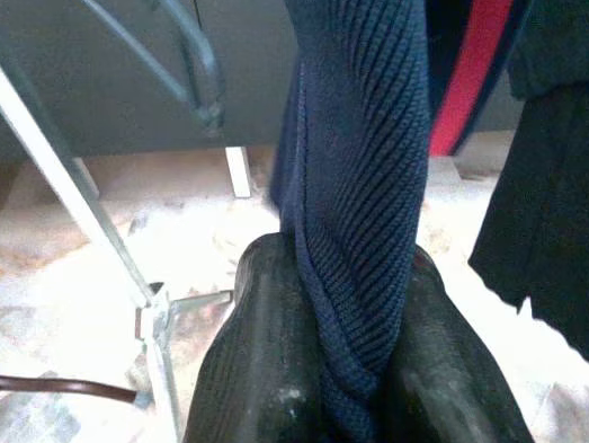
- Not the pixel distance, the real one: how far is the spot at pixel 509,249 from the spot at pixel 271,377, in cm?
= 61.7
- Not the pixel distance, the real one: how far is the spot at pixel 48,328 from the spot at pixel 57,282, in cm?
= 10.9
- Not the pixel distance, the real one: how far is the spot at pixel 71,329 from the spot at pixel 249,228, in cm?
= 40.3
- Estimate the distance from the camera to the spot at pixel 57,282. Report lengths in cm.
= 94.5
